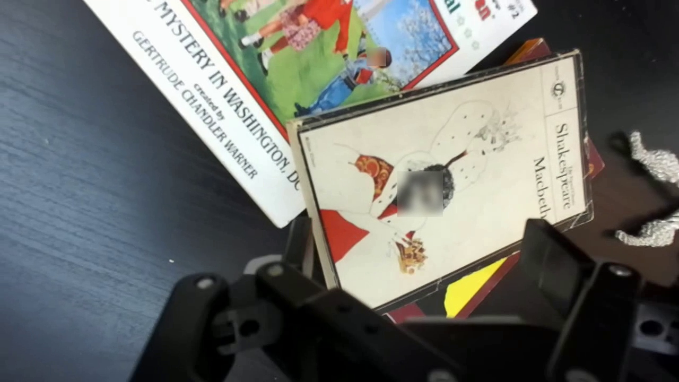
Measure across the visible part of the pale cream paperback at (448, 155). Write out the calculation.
Physical span ≈ 10.5 cm
Endpoints: (432, 87), (476, 265)
Apparent span = √((476 − 432)² + (265 − 87)²) = 183 px
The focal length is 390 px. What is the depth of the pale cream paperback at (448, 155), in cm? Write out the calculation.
Distance = focal length × physical span ÷ apparent span = 390 × 10.5 ÷ 183 = 22.4 cm
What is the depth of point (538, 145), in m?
0.23
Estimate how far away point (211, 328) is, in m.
0.09
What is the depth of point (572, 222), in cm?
24.9
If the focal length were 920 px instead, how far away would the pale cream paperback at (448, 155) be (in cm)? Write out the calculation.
Distance = focal length × physical span ÷ apparent span = 920 × 10.5 ÷ 183 = 52.8 cm
